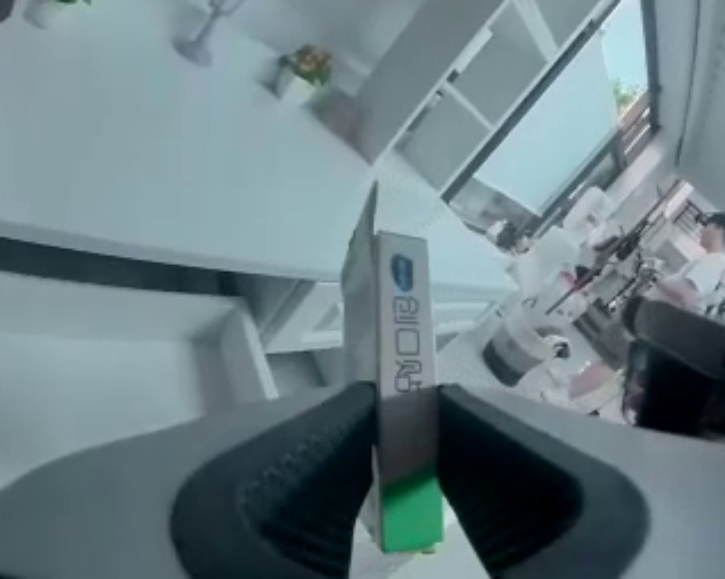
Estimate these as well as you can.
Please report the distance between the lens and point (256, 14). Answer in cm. 61.5 centimetres
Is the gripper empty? No, it's holding something.
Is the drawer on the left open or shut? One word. Open
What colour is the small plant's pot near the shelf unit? The pot is white.
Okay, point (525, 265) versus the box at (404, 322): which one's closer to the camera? the box at (404, 322)
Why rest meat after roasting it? Resting lets the juices settle back into the meat, so fewer run out when it's cut.
